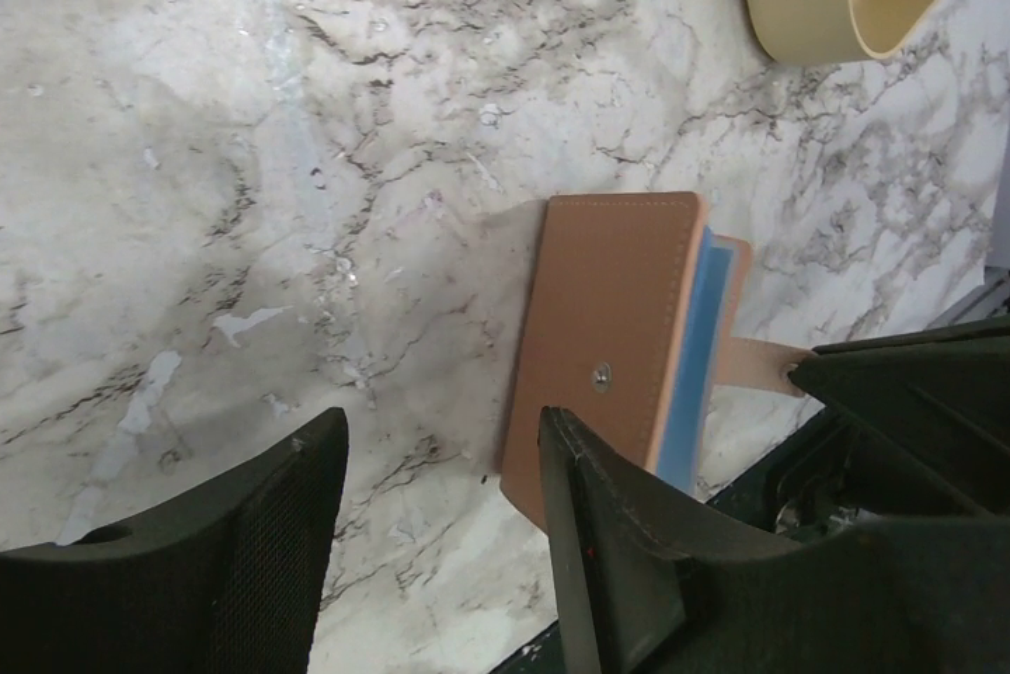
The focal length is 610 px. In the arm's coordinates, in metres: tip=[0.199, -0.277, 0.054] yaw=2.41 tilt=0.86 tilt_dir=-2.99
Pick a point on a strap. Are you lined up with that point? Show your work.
Strap: pixel (753, 365)
Going straight down, the gripper lands at: (360, 377)
Error right in the image ≈ 0.154 m
Error up in the image ≈ -0.013 m
Image right, in the arm's axes = (cos(yaw), sin(yaw)) = (cos(2.41), sin(2.41)) = (-0.744, 0.668)
Image up, in the arm's axes = (-sin(yaw), cos(yaw)) = (-0.668, -0.744)
Move = error right × image right + error up × image up = 0.154 × (-0.744, 0.668) + (-0.013) × (-0.668, -0.744) = (-0.106, 0.113) m
Goal = tip + move = (0.199, -0.277) + (-0.106, 0.113) = (0.093, -0.164) m
Length of the move = √((-0.106)² + 0.113²) = 0.155 m
Lined up (within 0.02 m)? 0.155 ≥ 0.02, so no
